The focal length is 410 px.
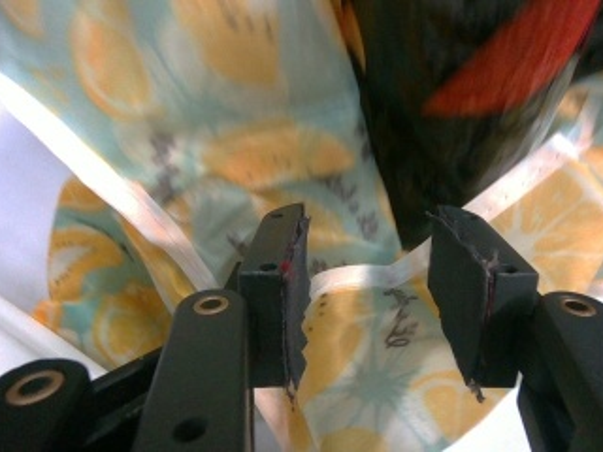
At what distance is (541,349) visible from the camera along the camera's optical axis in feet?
0.218

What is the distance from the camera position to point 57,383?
0.058 metres

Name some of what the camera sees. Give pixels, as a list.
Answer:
- zip pouch [217, 159]

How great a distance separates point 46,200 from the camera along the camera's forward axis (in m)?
0.215

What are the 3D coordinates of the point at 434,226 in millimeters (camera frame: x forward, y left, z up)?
(100, -33, 0)

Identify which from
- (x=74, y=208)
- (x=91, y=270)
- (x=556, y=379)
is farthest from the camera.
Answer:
(x=74, y=208)

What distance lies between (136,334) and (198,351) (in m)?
0.091

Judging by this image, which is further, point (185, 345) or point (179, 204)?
point (179, 204)

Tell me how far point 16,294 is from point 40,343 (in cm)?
6.3

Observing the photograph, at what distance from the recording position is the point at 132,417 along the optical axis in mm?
64

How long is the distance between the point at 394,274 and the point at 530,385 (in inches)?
3.07

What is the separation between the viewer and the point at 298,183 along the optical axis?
141mm

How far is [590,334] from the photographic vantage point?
61 mm

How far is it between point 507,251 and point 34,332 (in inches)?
5.69

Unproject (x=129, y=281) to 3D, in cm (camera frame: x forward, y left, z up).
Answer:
(15.8, 6.5, -2.1)

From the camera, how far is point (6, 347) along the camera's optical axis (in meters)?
0.168

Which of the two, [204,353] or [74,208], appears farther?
[74,208]

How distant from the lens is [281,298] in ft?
0.248
